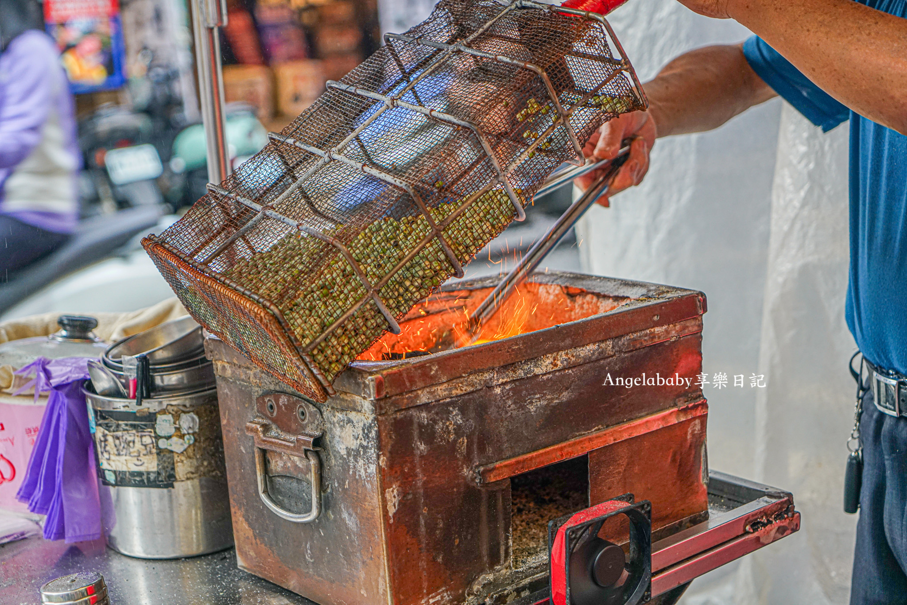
Q: How broad is the metal bucket in cm? Answer in JSON.
A: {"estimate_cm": 15}
Q: is the stove latch at 287,439 thinner than 3 centimeters across
Answer in JSON.
A: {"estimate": false}
Q: Give me a length estimate for the stove latch at 287,439. (Unit: cm) Answer in JSON.
A: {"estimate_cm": 14}
Q: How far away does the scooter license plate sit from the point where this was shot in cm? Answer in JSON.
A: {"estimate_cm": 459}
Q: What's the purple plastic bag at 63,455's width in cm? Answer in JSON.
A: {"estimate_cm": 8}
